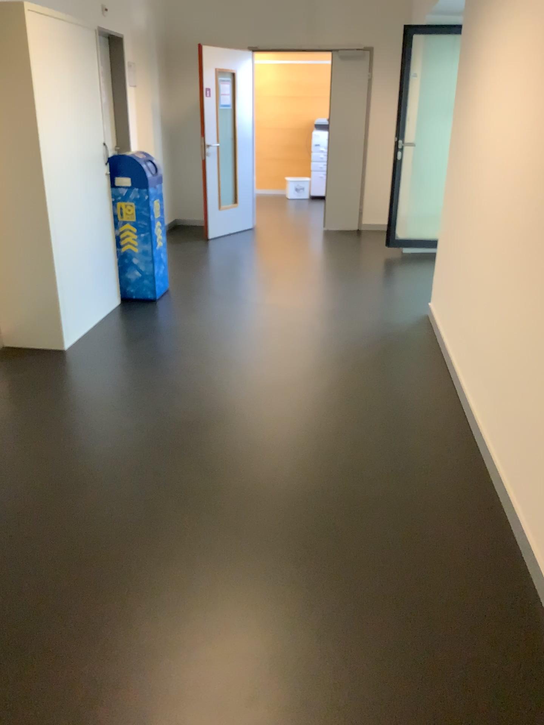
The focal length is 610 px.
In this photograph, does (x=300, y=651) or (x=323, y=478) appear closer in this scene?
(x=300, y=651)

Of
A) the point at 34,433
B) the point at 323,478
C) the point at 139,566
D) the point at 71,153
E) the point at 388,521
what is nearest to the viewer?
the point at 139,566

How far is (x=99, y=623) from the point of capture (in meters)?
1.78

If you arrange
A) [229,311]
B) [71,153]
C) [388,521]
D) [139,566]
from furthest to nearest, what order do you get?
[229,311] → [71,153] → [388,521] → [139,566]

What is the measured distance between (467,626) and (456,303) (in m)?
2.09

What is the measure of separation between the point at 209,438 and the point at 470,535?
1.19 m

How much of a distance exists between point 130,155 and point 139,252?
0.72 meters

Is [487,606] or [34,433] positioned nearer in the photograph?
[487,606]

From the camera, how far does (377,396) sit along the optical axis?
3.19 m

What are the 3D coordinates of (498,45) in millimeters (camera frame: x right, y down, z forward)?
(1051, -1427, 2828)

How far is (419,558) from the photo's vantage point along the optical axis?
80.7 inches

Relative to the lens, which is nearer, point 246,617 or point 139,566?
point 246,617

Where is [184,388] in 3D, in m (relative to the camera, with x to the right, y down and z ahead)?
(-0.46, 0.18, 3.28)

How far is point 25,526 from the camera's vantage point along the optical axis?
2180 mm

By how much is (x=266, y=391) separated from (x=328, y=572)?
138 cm

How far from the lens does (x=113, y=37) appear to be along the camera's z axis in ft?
14.6

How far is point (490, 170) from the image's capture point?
2.78m

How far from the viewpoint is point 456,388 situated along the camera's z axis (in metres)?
3.26

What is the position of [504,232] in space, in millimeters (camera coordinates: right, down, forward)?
(974, -510, 2557)

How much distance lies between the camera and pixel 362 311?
4465mm

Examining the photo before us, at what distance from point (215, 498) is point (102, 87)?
10.5 ft

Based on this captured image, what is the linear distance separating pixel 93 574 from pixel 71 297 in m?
2.22

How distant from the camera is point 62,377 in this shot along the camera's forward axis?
134 inches
